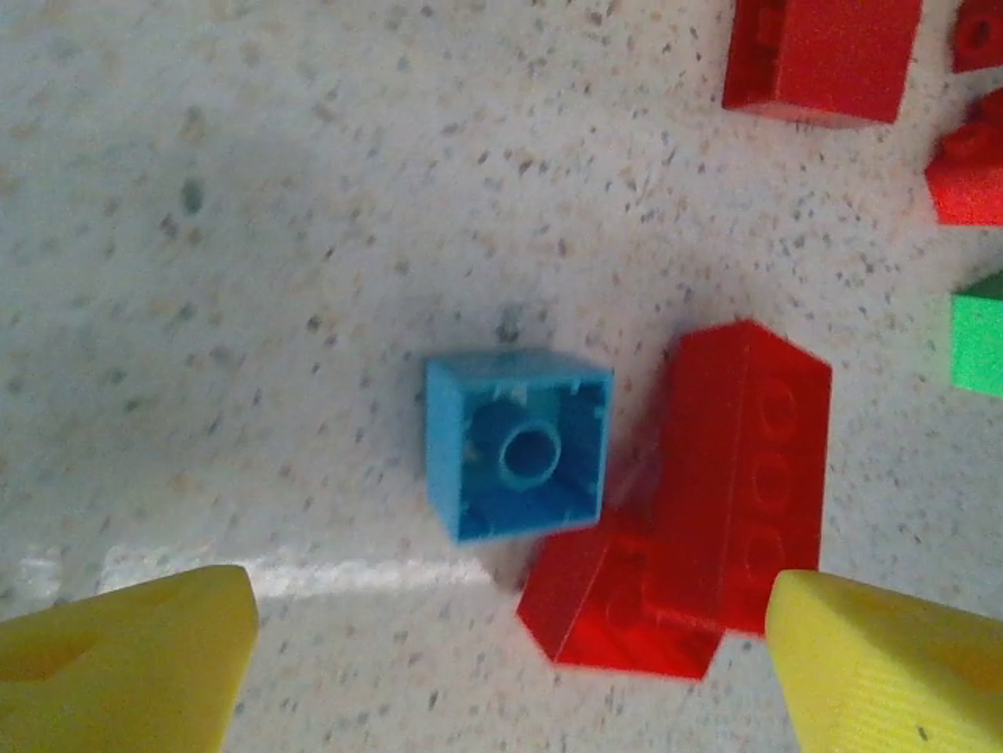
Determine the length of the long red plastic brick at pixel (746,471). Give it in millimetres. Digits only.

63

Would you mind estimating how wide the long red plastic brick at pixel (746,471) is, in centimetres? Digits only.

3.6

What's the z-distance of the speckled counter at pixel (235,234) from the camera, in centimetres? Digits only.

10.6

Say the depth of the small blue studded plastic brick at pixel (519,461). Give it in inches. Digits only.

4.7

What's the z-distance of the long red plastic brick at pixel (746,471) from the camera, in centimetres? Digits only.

12.4

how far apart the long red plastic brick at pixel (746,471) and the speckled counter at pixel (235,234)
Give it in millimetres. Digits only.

108

